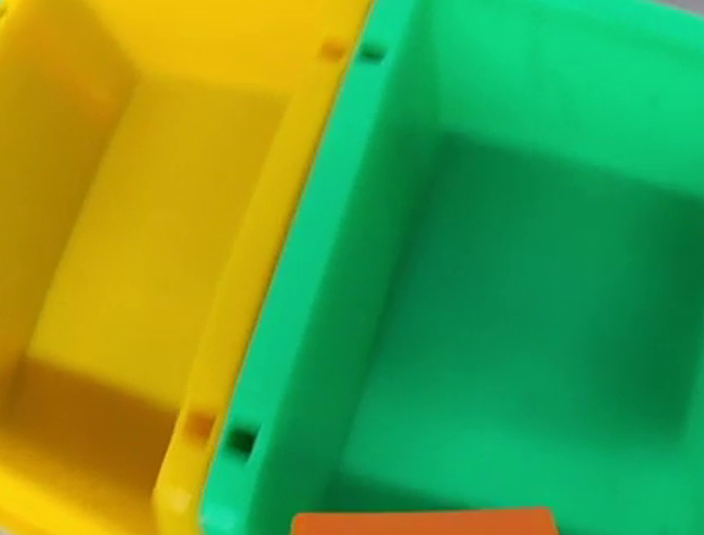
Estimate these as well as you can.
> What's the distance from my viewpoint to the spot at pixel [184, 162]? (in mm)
Approximately 246 millimetres.
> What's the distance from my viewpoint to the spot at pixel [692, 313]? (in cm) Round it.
20 centimetres, roughly.
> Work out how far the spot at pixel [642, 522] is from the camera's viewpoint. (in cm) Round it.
Depth: 19 centimetres.
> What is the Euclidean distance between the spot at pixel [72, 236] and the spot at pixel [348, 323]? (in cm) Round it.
Looks like 13 centimetres.
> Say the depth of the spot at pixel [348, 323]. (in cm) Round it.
Roughly 17 centimetres.
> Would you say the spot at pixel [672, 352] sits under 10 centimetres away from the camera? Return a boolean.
False
